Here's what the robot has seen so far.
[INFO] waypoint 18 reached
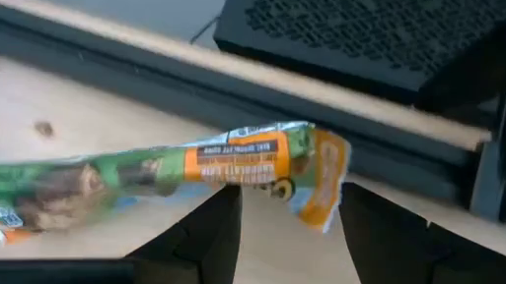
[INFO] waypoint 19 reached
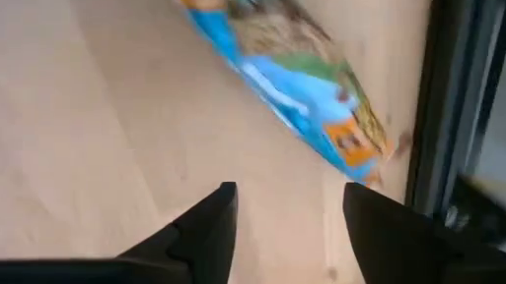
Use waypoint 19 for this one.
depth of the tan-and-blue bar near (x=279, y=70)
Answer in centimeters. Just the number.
13.5
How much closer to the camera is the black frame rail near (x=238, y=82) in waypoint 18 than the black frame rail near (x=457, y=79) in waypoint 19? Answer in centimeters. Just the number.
3.6
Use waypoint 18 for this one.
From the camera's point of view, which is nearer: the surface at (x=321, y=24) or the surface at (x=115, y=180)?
surface at (x=115, y=180)
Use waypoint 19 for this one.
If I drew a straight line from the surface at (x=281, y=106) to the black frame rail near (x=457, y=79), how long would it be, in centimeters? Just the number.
9.6
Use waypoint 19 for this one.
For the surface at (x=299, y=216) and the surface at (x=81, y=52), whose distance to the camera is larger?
surface at (x=299, y=216)
